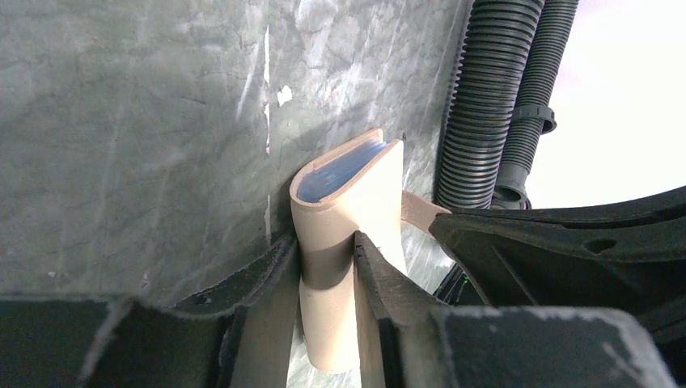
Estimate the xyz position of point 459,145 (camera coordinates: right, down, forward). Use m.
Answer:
(0.091, -0.040, 0.272)

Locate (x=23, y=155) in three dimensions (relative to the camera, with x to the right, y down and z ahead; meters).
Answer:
(-0.064, -0.008, 0.070)

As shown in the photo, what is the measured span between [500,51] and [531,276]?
0.545 ft

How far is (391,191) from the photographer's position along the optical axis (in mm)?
158

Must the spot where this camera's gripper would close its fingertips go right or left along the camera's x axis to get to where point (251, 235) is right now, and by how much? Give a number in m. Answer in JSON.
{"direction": "left", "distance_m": 0.028}

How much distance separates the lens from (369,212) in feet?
0.476

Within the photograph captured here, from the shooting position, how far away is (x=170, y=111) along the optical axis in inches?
3.64

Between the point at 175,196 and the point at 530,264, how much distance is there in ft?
0.458

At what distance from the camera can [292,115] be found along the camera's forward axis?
0.435ft

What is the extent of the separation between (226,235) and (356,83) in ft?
0.297

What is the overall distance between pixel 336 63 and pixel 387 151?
0.043 meters

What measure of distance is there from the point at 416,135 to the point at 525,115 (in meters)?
0.336

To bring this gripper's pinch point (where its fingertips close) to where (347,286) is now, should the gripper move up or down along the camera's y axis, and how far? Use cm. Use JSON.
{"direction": "down", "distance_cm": 2.2}

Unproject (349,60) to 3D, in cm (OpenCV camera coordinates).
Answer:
(0.3, -6.0, 15.3)

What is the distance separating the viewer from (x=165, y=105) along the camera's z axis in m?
0.091

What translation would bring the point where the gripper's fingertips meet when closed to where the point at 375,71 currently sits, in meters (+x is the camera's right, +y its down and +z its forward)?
(0.023, -0.080, 0.024)

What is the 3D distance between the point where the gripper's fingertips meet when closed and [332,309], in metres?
0.033

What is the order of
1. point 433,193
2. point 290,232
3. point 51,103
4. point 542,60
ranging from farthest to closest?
1. point 542,60
2. point 433,193
3. point 290,232
4. point 51,103

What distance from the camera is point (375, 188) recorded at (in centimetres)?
14.5

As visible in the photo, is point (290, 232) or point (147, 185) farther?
point (290, 232)

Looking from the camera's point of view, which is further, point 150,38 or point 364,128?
point 364,128

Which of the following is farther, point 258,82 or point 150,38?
point 258,82

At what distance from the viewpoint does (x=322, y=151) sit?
155 mm

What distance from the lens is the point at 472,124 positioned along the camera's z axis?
0.855 ft

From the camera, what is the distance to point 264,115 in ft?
0.395

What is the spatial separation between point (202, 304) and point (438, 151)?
0.838 feet

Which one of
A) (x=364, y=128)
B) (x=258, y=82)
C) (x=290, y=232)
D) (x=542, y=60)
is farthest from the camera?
(x=542, y=60)
